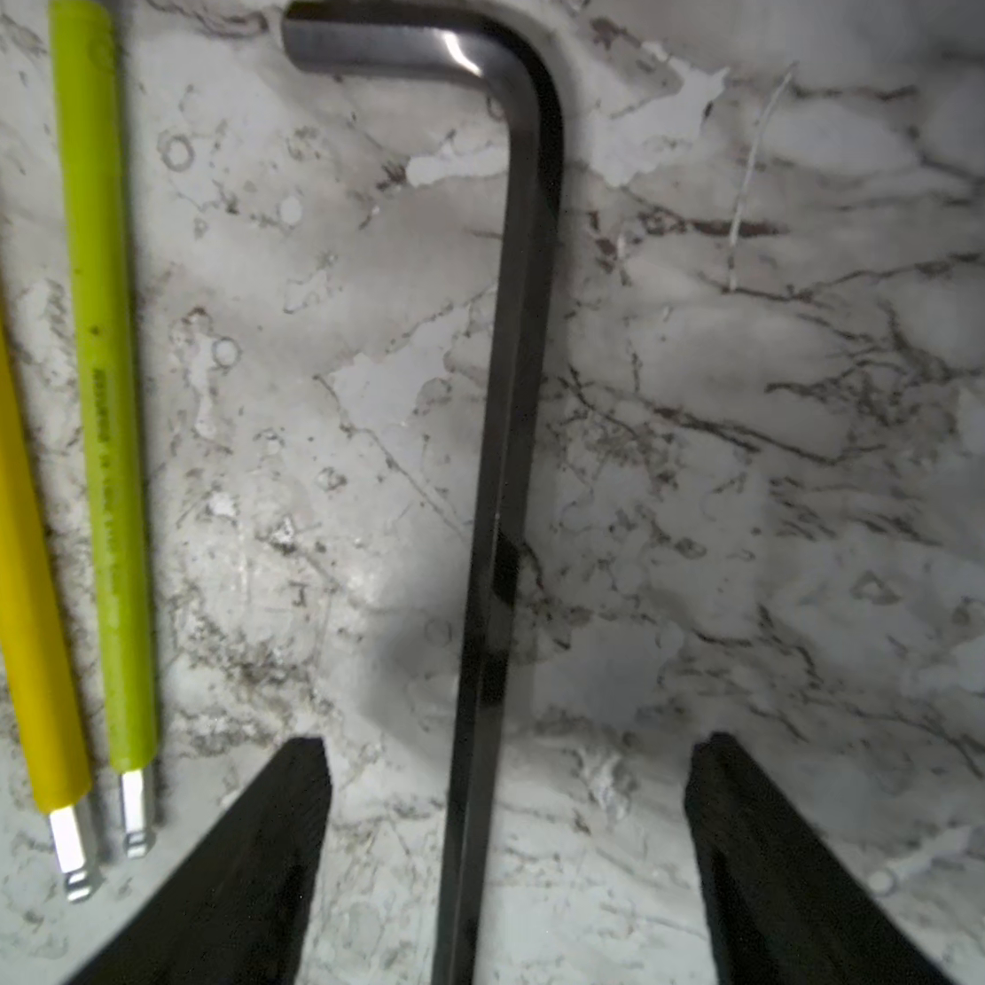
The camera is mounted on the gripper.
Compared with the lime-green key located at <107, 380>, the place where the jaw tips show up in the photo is lower.
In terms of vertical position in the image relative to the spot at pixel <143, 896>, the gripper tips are further up.
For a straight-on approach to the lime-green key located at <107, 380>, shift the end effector 0.068 m to the left and 0.052 m up.
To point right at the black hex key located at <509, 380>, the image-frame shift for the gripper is up.
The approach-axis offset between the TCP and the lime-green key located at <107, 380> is 0.030 m.
